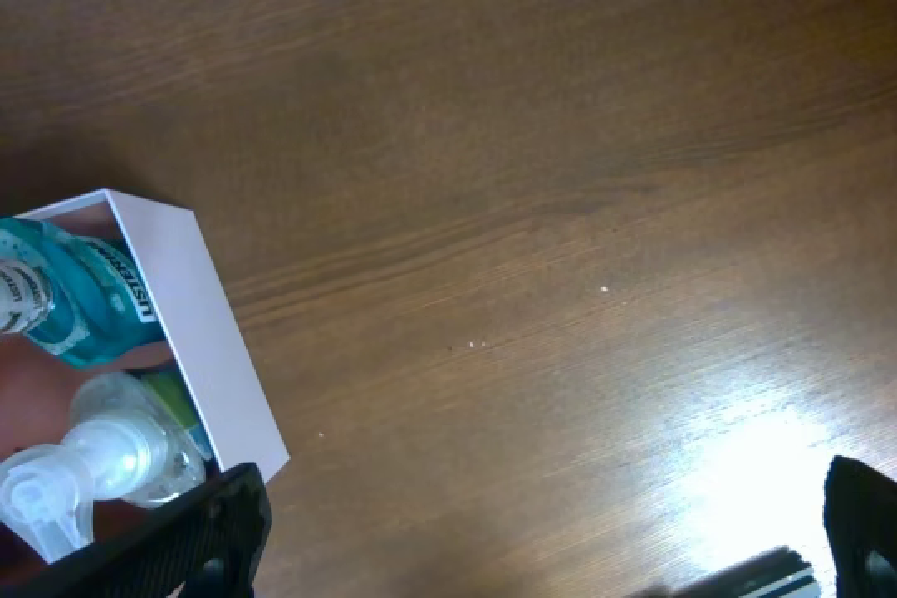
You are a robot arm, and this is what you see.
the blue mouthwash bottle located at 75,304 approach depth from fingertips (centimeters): 14.9
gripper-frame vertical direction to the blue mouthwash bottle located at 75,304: down
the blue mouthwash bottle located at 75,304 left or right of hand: left
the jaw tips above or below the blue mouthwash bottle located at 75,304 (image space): below
